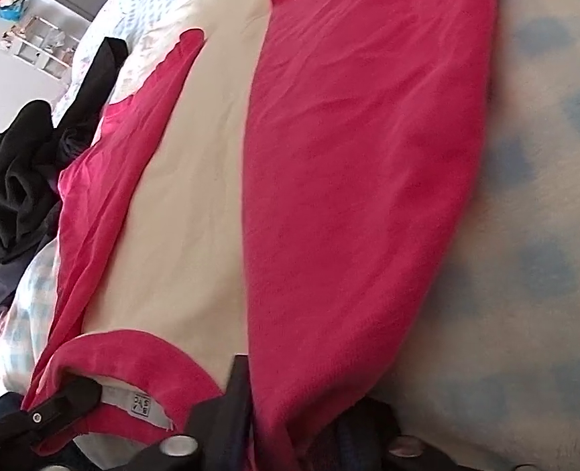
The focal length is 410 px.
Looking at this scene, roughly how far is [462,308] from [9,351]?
42.5 centimetres

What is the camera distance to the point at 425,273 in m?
0.093

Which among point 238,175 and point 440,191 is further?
point 238,175

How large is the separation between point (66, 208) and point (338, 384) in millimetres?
353

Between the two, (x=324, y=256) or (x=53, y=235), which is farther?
(x=53, y=235)

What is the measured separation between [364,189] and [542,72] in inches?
2.39

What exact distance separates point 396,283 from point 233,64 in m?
0.208

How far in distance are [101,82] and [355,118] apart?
65.3cm

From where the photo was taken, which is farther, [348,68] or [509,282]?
[348,68]

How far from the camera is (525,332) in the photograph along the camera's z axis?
0.271 feet

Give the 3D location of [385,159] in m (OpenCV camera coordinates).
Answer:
(0.027, -0.021, 0.112)

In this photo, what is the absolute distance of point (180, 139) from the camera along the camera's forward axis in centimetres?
25.4

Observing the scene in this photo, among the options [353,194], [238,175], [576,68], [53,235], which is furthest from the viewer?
[53,235]

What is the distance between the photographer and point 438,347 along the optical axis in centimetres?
9.6

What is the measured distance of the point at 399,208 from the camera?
10.2cm

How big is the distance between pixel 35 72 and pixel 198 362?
312.1cm

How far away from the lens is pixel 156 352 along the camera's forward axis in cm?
15.1

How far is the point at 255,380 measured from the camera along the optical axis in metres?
0.096

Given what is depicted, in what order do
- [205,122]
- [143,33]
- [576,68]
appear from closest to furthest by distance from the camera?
1. [576,68]
2. [205,122]
3. [143,33]

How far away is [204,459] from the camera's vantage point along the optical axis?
0.074m

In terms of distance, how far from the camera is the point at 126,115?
1.285 feet

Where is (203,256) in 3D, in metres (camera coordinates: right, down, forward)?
(-0.037, 0.009, 0.173)

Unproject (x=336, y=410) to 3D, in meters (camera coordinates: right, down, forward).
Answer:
(0.011, 0.040, 0.088)
